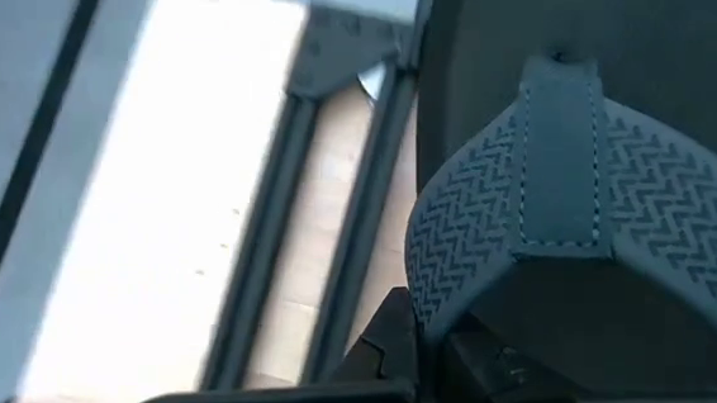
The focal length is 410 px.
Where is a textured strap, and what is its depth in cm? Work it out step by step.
Location: (560, 197)
Edge pixels: (514, 157), (607, 157)
Size in the image = 607 − 514 = 93 px
Real size ≈ 1.6 cm
Distance = focal length × real size / size in the image = 410 × 1.6 / 93 = 7.1 cm
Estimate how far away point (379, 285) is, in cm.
25.1
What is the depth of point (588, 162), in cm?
7.6
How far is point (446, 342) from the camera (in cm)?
7.8
